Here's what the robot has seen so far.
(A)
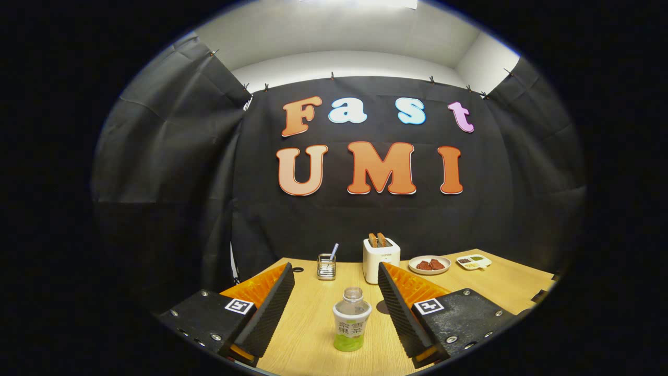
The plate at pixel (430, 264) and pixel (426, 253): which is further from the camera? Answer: pixel (426, 253)
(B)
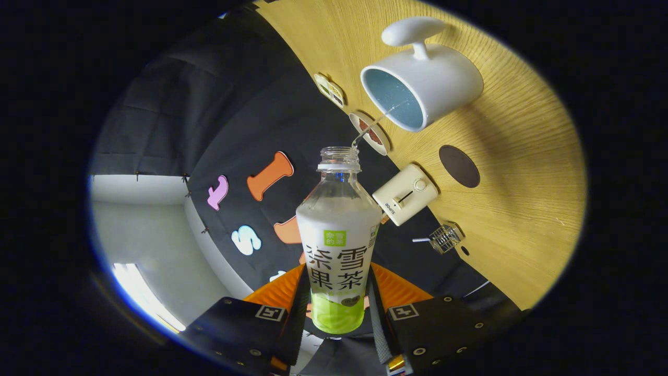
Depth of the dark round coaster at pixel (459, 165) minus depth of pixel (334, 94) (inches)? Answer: -9.4
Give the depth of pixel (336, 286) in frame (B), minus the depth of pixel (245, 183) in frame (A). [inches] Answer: -32.4
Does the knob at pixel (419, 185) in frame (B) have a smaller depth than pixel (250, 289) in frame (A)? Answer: Nope.
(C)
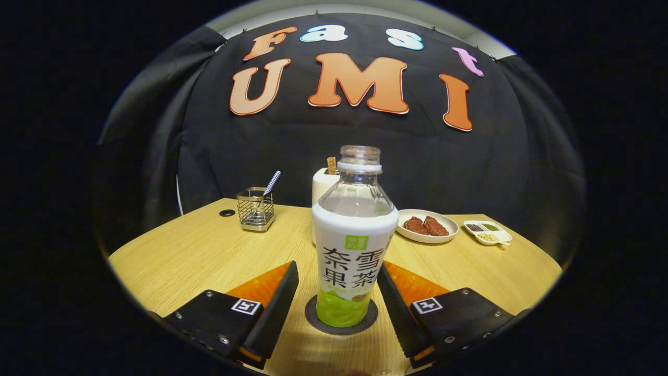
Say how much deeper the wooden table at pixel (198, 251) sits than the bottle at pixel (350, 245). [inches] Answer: 5.2
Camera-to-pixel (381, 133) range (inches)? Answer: 20.5
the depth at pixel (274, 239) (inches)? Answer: 12.4
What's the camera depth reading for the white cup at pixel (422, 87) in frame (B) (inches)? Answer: 2.8
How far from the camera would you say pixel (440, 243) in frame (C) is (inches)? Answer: 12.7
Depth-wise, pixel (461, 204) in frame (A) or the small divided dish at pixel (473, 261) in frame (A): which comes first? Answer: small divided dish at pixel (473, 261) in frame (A)
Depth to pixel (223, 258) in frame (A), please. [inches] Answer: 30.1
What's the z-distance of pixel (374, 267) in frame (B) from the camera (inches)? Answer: 5.0
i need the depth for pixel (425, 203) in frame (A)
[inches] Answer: 31.0
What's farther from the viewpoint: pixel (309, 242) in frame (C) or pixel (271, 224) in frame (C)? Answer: pixel (271, 224) in frame (C)
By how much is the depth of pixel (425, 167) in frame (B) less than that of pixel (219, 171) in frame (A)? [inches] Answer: 18.3
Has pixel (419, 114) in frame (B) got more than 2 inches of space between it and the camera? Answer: Yep.
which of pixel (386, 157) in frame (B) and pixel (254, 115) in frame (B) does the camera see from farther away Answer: pixel (254, 115) in frame (B)
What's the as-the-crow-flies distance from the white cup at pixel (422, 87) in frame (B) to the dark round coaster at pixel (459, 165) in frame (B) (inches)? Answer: 7.8
